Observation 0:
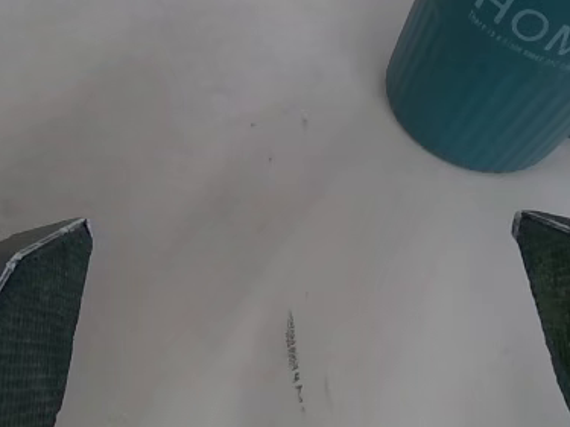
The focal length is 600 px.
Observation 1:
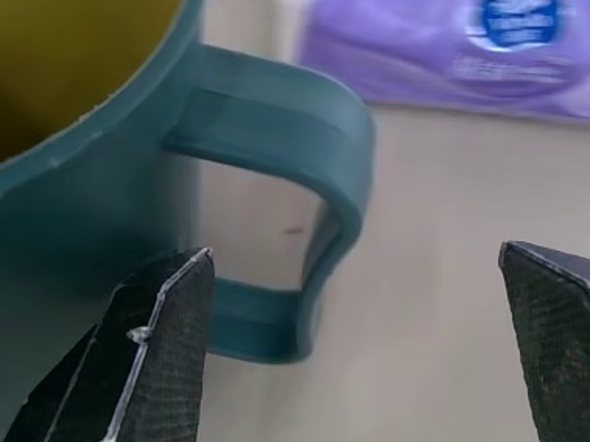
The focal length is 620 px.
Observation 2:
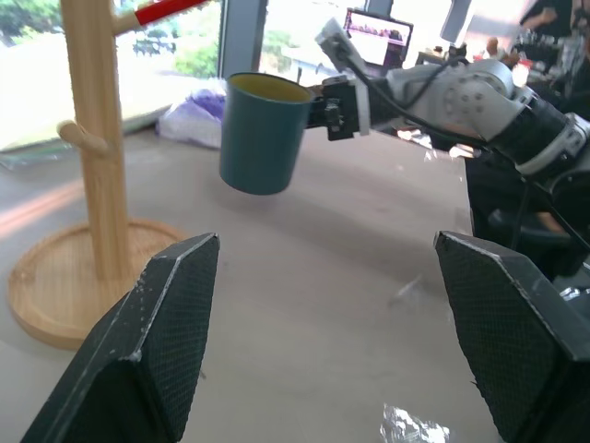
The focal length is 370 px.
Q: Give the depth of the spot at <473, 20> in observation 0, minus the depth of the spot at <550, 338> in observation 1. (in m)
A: 0.086
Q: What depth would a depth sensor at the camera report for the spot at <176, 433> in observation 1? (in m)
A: 0.077
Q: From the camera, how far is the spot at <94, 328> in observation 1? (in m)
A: 0.071
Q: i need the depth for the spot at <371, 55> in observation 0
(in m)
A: 0.237
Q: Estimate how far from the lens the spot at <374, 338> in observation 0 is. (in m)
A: 0.179
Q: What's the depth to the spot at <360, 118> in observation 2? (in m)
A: 0.368
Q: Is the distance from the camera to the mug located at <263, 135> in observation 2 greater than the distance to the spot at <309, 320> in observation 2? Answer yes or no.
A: Yes
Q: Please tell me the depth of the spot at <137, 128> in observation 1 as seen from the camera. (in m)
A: 0.069
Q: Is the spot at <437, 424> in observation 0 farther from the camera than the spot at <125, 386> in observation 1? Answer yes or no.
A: Yes
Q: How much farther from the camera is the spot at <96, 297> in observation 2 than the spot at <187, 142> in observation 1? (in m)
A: 0.152
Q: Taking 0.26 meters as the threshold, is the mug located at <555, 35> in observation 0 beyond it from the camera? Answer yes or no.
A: No
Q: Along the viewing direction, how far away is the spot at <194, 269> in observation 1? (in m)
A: 0.088
